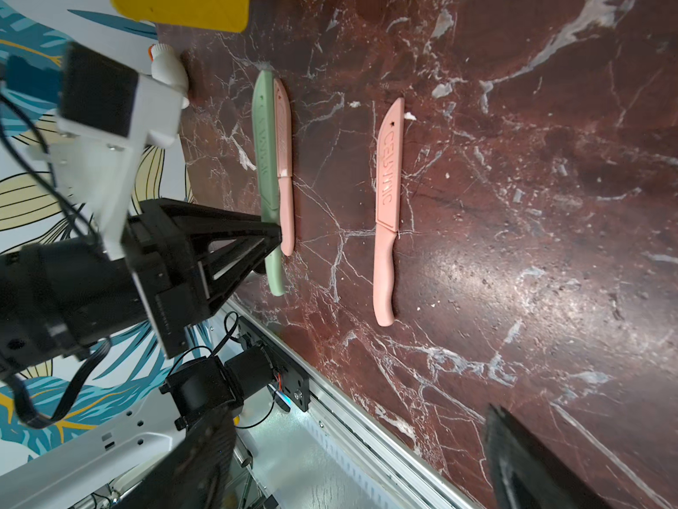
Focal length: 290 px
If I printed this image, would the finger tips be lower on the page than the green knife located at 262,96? yes
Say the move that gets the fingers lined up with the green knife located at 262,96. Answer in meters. 0.074 metres to the left; 0.089 metres up
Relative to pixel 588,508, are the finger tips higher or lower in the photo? higher
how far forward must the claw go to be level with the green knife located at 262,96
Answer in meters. 0.183 metres
